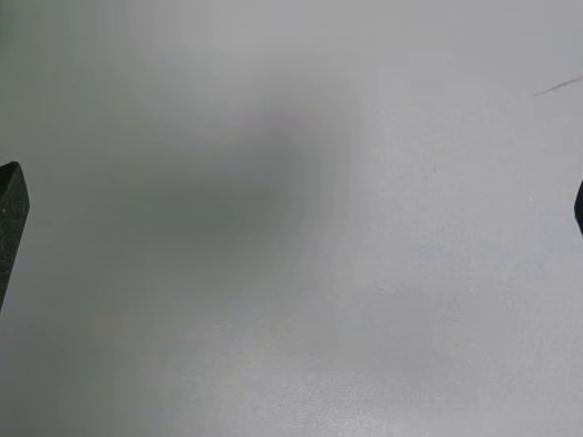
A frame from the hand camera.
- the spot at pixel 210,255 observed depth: 24.6 centimetres.
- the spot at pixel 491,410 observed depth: 25.5 centimetres.
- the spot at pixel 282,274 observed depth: 24.8 centimetres.
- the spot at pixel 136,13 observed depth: 24.5 centimetres.
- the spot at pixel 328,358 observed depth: 24.9 centimetres.
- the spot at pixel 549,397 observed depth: 25.8 centimetres.
